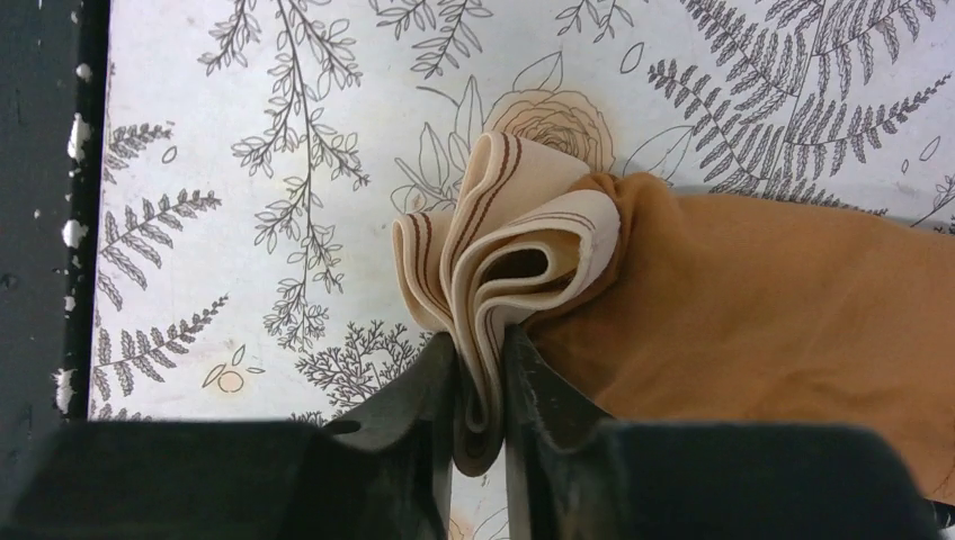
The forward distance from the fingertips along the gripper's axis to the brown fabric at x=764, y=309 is 0.8 cm.
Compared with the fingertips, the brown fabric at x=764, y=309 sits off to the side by 9.0 cm right.
